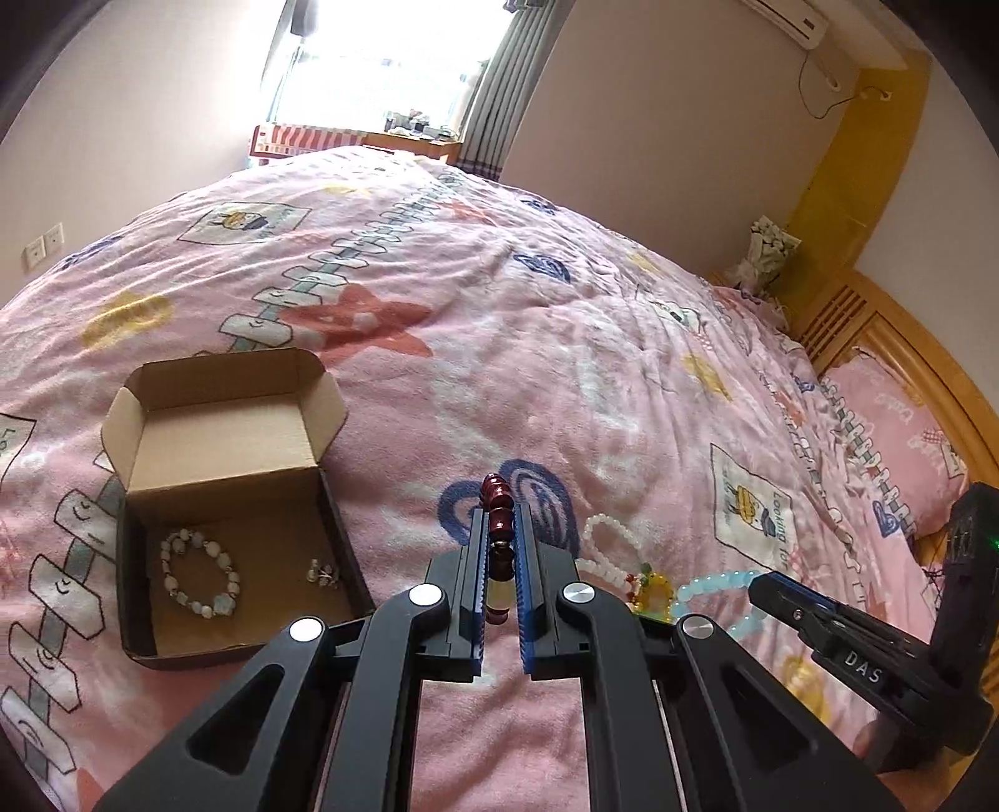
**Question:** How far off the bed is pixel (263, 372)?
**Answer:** 0.019 m

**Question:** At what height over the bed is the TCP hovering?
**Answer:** 0.131 m

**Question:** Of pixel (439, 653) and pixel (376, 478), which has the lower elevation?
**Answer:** pixel (376, 478)

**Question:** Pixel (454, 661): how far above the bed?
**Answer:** 0.167 m

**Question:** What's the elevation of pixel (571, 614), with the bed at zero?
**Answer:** 0.173 m

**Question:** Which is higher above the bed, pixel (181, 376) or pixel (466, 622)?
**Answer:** pixel (466, 622)

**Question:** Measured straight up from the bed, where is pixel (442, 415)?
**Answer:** 0.000 m

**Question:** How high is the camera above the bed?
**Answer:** 0.243 m

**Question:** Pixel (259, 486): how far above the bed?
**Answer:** 0.025 m

